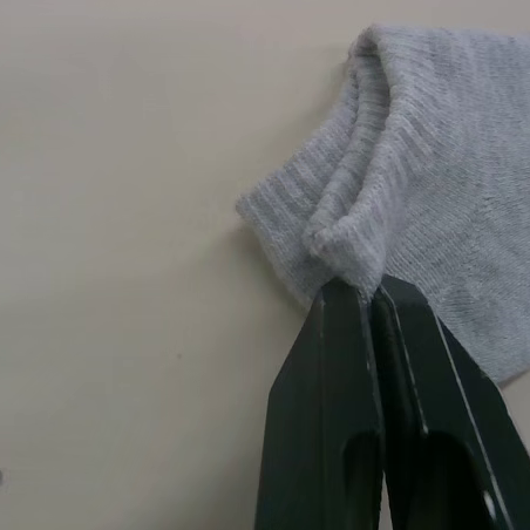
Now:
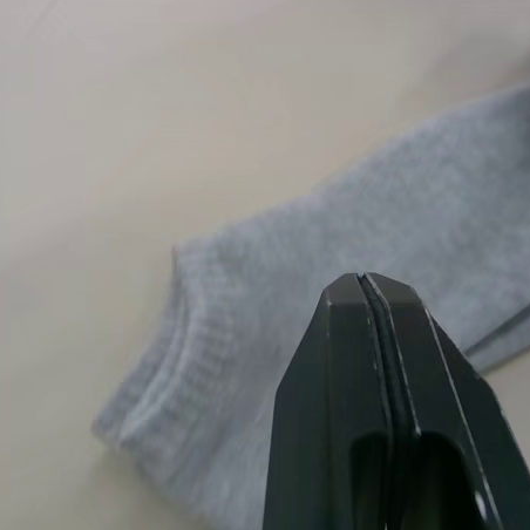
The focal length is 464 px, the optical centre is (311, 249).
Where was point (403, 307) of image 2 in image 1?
on the gripper
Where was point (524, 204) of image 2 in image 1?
out of view
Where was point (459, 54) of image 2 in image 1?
out of view
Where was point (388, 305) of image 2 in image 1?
on the gripper
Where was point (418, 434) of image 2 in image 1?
on the gripper
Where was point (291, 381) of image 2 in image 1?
on the gripper
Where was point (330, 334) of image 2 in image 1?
on the gripper
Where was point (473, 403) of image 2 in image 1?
on the gripper
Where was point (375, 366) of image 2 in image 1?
on the gripper
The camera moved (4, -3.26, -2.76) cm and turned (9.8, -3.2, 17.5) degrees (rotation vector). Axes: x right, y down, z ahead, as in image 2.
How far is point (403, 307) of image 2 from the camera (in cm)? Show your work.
In image 1: it moves with the camera, so can't triangulate
Depth ~ 7.4 cm
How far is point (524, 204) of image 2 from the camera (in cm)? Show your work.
In image 1: out of view, so can't triangulate
Depth ~ 15.2 cm
